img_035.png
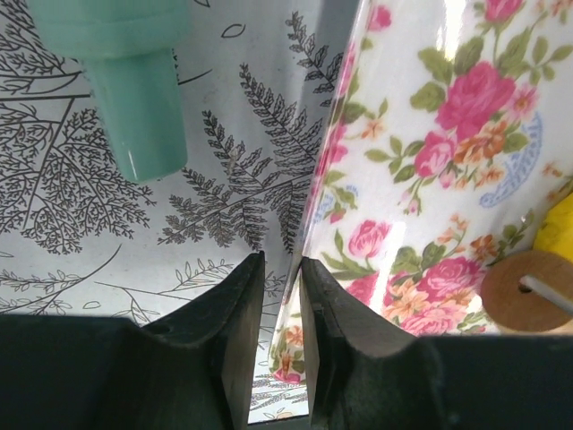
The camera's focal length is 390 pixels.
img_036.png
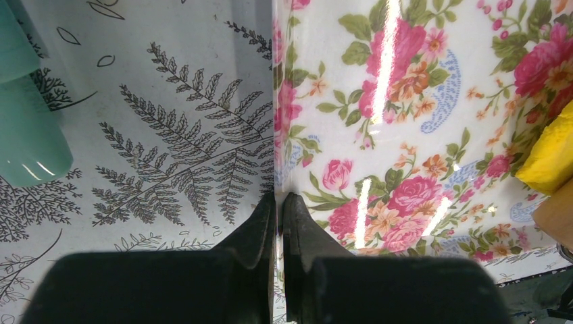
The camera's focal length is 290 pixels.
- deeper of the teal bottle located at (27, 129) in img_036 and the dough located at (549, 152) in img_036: the dough
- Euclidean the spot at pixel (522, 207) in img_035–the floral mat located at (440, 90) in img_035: 71 mm
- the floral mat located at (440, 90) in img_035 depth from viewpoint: 125 mm
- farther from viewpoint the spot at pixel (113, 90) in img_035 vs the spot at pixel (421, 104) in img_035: the spot at pixel (421, 104) in img_035
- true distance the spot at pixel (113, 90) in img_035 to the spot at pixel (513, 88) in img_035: 123 mm
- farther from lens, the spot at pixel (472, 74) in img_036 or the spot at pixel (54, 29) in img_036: the spot at pixel (472, 74) in img_036
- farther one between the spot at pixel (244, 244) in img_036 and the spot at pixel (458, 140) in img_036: the spot at pixel (458, 140) in img_036
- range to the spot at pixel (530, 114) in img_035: 136 mm
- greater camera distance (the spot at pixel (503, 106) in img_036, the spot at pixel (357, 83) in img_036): the spot at pixel (503, 106) in img_036
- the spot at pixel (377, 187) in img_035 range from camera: 144 mm
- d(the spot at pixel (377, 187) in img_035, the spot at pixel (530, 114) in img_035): 59 mm
